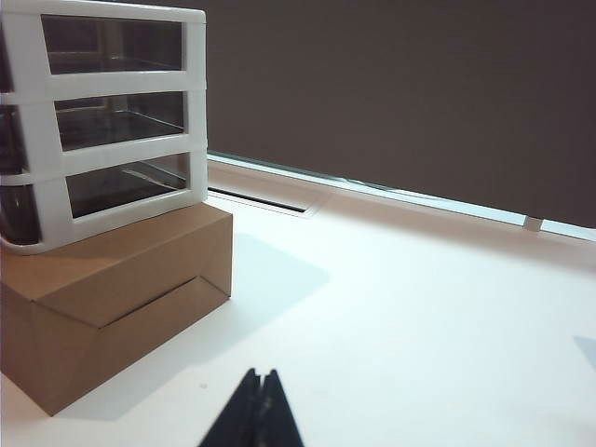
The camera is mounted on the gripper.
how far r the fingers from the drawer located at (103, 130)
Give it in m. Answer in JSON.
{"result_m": 0.263}
